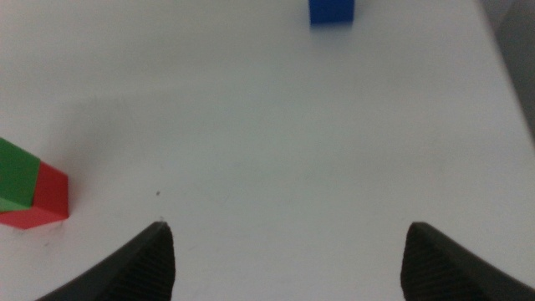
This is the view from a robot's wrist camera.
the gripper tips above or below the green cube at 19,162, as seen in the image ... Below.
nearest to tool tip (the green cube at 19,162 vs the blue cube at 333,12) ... The green cube.
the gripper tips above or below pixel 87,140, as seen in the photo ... Below.
